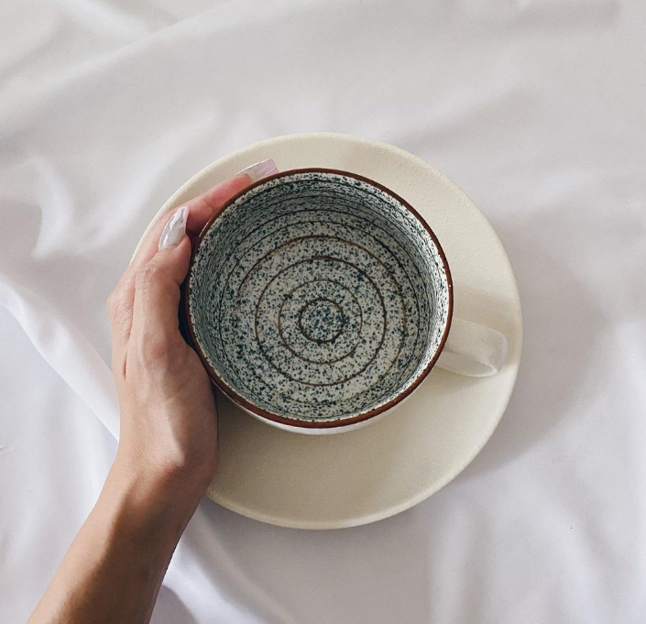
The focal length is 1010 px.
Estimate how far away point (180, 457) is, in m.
0.357
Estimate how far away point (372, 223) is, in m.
0.385
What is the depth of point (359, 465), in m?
0.375
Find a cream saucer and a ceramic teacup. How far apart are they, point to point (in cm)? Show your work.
Cream saucer: at (428, 411), depth ≈ 37.8 cm
Ceramic teacup: at (324, 303), depth ≈ 39.3 cm
Gap in the image plane ≈ 5.6 cm
Depth gap = 39.3 - 37.8 = 1.5 cm
Total distance = √(gap in the image plane² + depth gap²) = √(5.6² + 1.5²) = 5.8 cm
